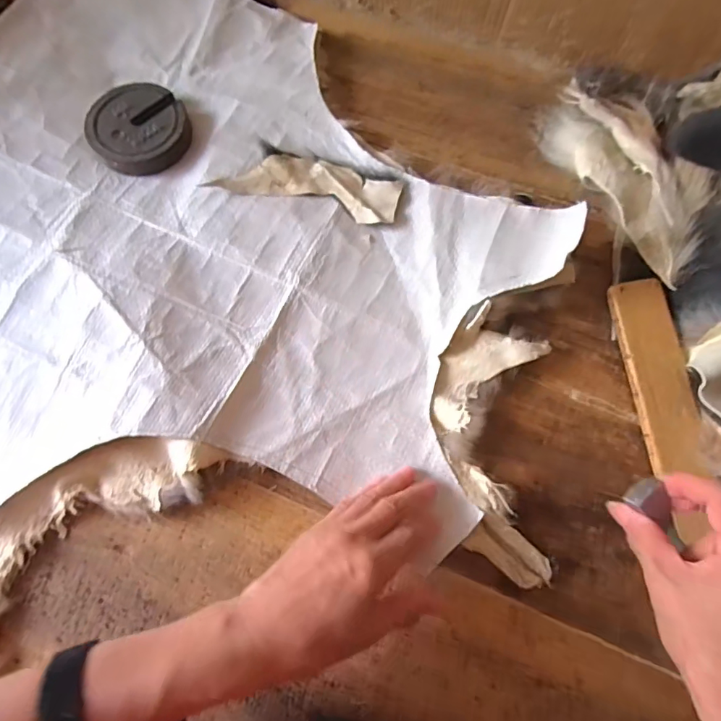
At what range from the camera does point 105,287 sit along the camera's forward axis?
0.406 m

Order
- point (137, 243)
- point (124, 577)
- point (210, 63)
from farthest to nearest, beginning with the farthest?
point (210, 63)
point (137, 243)
point (124, 577)

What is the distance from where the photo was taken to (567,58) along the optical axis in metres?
0.495

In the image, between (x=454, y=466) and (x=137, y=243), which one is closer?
(x=454, y=466)

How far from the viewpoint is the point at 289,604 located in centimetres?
27.9

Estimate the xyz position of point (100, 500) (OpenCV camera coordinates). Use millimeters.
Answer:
(-207, 112, 373)

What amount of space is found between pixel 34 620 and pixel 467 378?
1.276 ft

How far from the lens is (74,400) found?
0.379 meters

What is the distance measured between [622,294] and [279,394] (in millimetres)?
311

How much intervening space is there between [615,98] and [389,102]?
0.239 m

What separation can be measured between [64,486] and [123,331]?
0.431 feet

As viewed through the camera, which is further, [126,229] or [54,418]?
[126,229]

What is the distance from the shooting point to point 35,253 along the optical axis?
1.386 ft

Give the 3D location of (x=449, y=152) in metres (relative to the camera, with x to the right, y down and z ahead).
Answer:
(0.090, -0.212, 0.476)

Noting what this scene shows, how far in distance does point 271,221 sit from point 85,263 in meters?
0.169

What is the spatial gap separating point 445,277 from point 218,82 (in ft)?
1.039

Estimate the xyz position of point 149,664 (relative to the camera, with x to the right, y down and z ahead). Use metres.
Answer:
(-0.114, 0.165, 0.252)

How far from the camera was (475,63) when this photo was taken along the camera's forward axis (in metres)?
0.509

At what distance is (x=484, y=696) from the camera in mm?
344

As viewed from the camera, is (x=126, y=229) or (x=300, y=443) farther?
(x=126, y=229)

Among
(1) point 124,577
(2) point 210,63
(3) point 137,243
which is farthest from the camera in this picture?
(2) point 210,63

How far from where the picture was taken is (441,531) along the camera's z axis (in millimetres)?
354

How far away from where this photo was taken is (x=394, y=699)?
0.343 metres
